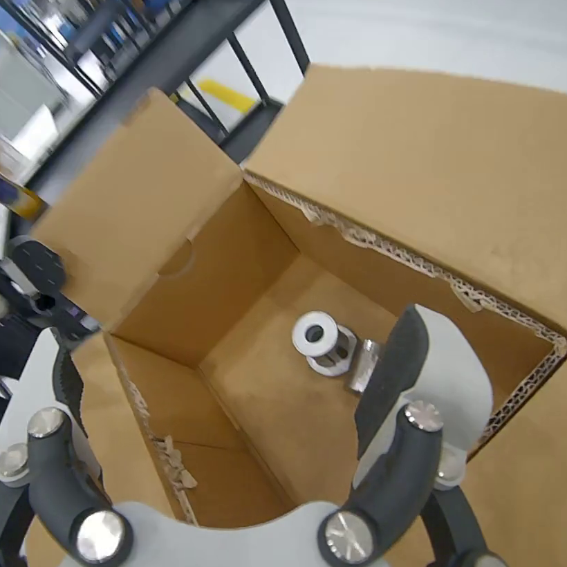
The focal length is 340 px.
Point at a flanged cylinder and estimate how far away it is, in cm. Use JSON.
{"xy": [321, 342], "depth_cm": 31.5}
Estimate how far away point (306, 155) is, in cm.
29.5
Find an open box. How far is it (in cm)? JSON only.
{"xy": [466, 191], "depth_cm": 19.7}
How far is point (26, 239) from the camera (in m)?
0.321
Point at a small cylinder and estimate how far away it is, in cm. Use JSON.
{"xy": [360, 365], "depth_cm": 33.1}
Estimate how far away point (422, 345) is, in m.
0.085
